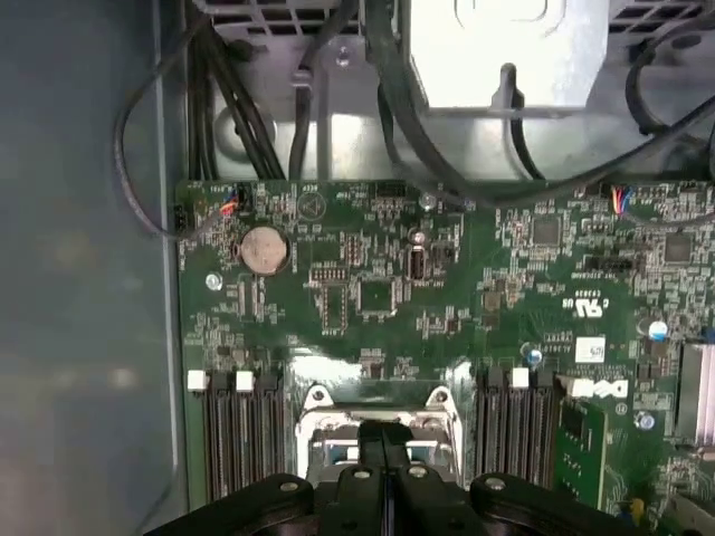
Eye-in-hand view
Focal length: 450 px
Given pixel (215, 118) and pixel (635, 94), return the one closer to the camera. pixel (635, 94)
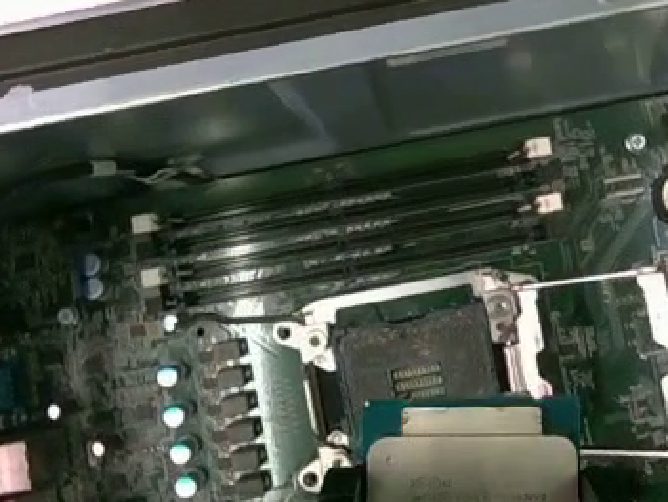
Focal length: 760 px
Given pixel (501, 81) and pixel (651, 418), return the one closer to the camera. pixel (501, 81)
